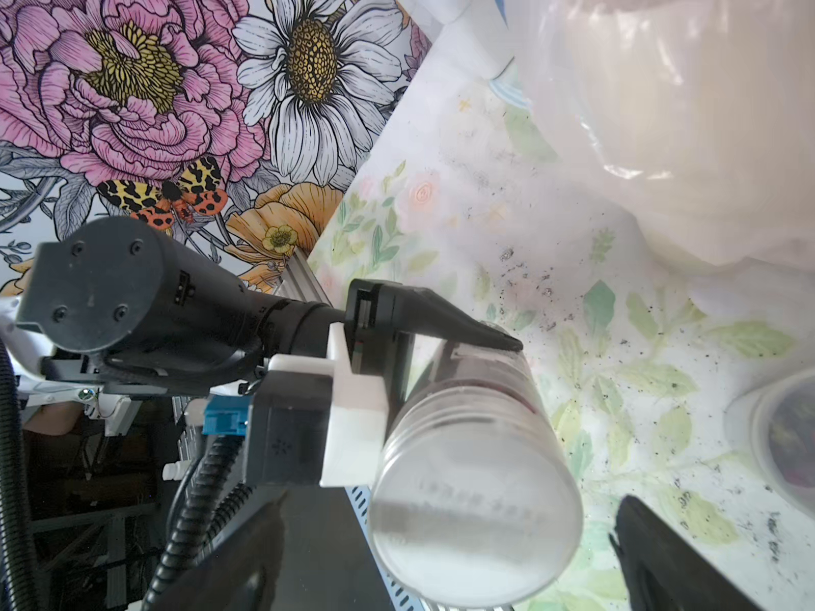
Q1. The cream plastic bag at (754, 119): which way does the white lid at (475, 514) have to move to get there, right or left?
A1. right

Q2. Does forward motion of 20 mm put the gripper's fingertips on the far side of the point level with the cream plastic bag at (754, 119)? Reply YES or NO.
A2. NO

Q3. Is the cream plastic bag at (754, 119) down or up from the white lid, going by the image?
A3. up

